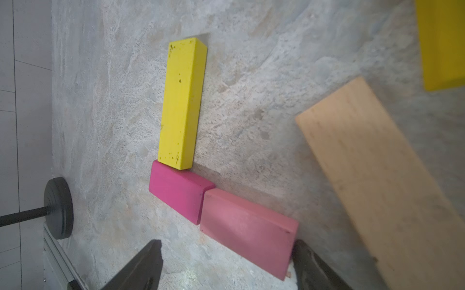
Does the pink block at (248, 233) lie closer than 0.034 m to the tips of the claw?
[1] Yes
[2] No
[1]
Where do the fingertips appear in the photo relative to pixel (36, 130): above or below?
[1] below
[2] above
[1]
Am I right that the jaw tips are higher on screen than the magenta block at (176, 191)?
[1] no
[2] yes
[1]
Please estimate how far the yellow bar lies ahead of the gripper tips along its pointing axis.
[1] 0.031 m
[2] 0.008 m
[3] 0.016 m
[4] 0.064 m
[4]
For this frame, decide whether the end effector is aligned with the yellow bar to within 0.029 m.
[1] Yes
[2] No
[2]
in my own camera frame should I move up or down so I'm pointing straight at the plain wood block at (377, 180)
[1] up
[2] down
[1]
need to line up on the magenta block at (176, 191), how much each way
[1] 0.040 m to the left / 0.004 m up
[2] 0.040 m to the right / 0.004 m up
[1]
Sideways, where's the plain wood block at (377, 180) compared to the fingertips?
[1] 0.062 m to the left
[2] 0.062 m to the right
[2]
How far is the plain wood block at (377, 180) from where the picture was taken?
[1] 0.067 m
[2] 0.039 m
[1]
